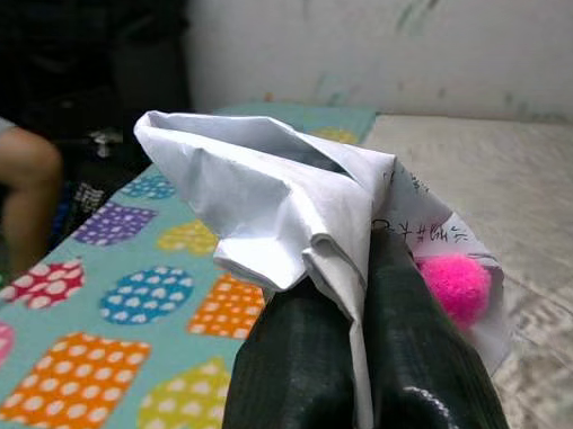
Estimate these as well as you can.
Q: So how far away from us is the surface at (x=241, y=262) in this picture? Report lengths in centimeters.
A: Depth: 7.6 cm.
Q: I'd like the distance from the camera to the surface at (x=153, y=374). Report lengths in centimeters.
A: Roughly 54.2 cm from the viewpoint.
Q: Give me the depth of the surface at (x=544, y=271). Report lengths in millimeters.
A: About 670 mm from the camera.
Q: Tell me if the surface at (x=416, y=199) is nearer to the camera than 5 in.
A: yes
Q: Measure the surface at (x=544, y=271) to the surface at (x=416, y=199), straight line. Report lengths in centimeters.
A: Estimated: 67.3 cm.
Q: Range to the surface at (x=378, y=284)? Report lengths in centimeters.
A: About 6.8 cm from the camera.
